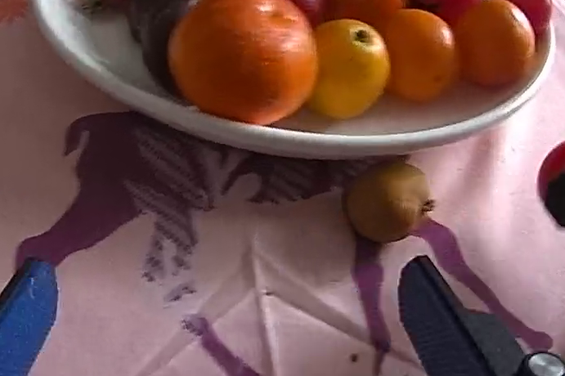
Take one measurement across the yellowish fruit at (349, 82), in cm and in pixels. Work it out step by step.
Actual size ~ 3.6 cm
Opposite edges: (346, 119), (355, 19)
Size in pixels = sqrt((355 - 346)**2 + (119 - 19)**2) = 100 px
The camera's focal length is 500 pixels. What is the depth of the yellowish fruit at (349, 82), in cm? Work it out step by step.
Distance from the camera = focal length * actual size / size in pixels = 500 * 3.6 / 100 = 18.0 cm
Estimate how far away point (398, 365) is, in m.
0.133
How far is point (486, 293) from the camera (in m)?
0.148
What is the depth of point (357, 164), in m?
0.185
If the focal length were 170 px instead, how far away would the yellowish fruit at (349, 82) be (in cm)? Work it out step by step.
Distance from the camera = focal length * actual size / size in pixels = 170 * 3.6 / 100 = 6.1 cm
